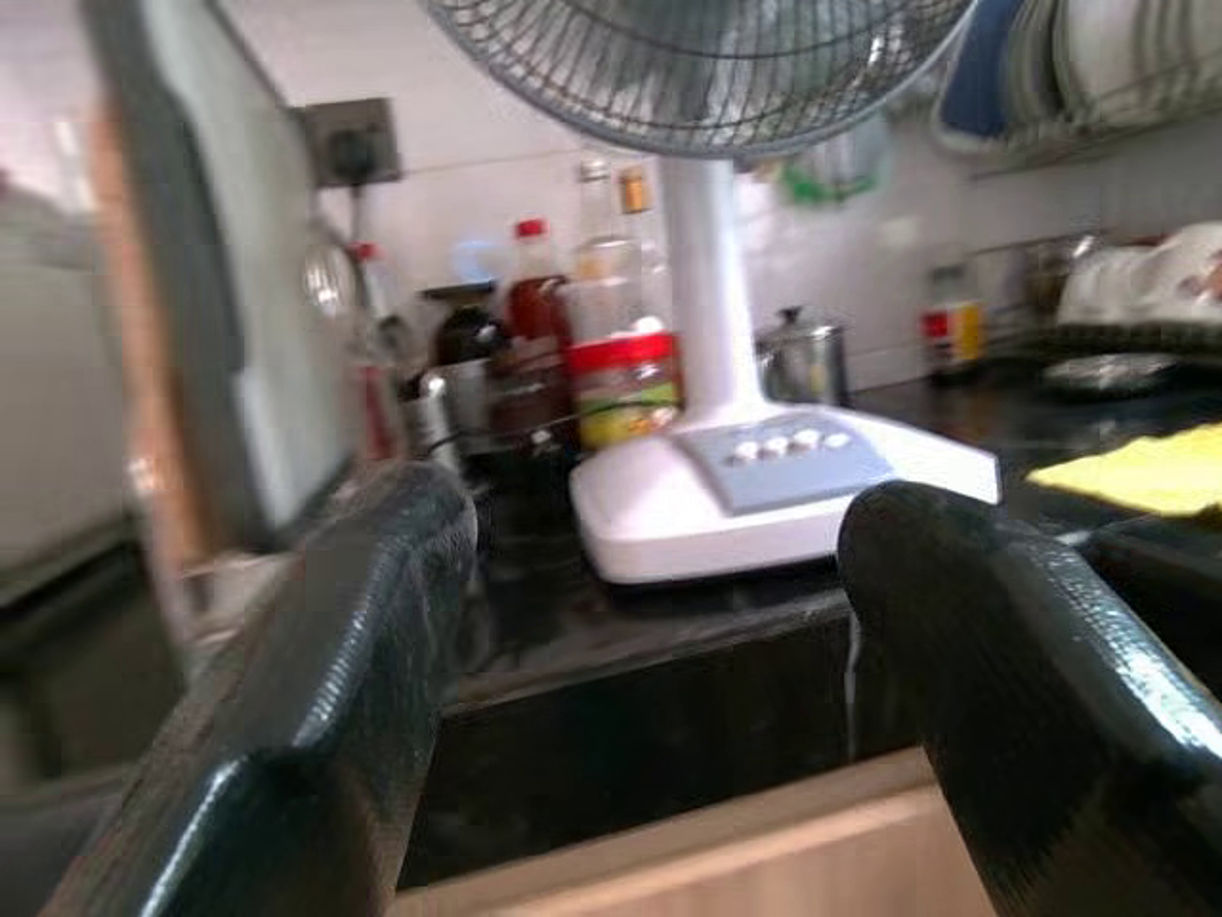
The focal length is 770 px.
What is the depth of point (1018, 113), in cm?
84.8
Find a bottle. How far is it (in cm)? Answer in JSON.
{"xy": [537, 316], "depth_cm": 74.0}
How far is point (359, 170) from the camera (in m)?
0.809
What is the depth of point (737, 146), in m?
0.440
